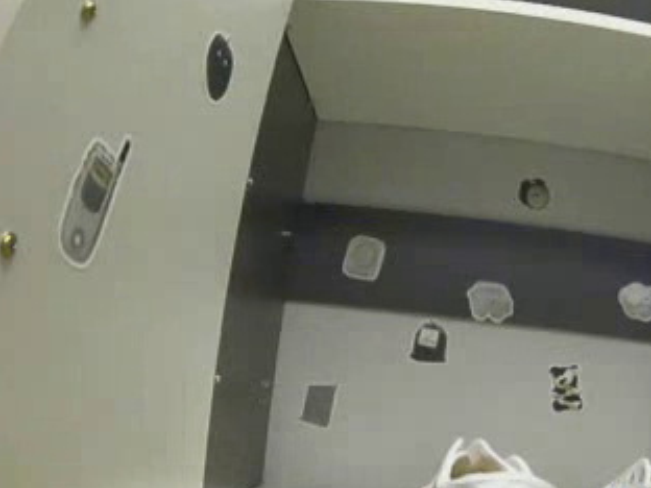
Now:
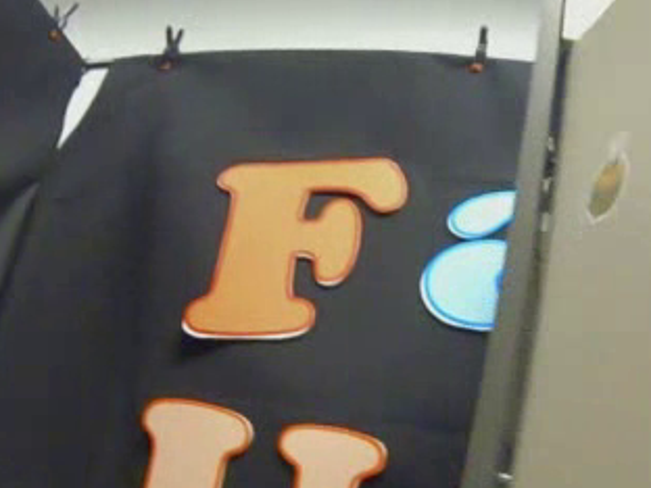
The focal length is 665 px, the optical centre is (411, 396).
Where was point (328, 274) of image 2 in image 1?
hidden
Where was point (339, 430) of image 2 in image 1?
hidden
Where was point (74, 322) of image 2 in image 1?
out of view
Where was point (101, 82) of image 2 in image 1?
out of view
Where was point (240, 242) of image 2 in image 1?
hidden
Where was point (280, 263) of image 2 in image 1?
hidden
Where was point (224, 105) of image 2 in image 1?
out of view
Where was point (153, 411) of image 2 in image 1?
out of view
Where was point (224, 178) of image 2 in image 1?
hidden
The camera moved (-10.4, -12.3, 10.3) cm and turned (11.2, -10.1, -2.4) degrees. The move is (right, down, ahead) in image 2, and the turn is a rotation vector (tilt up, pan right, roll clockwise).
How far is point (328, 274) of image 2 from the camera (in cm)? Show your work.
In image 1: hidden, so can't triangulate
Estimated depth ~ 79.5 cm
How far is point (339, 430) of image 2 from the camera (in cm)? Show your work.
In image 1: hidden, so can't triangulate
Estimated depth ~ 76.0 cm
